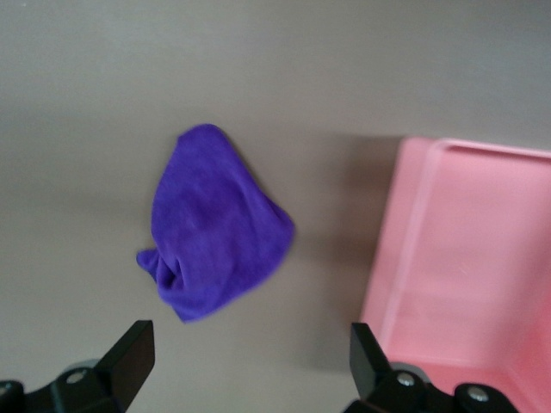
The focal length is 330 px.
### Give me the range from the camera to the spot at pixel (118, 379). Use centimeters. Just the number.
11.6

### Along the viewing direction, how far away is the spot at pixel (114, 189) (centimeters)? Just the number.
39.0

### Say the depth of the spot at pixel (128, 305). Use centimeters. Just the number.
44.4

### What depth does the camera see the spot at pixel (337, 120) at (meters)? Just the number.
0.355

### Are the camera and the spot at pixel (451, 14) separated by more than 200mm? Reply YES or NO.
YES

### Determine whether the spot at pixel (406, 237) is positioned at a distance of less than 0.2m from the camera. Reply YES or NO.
NO

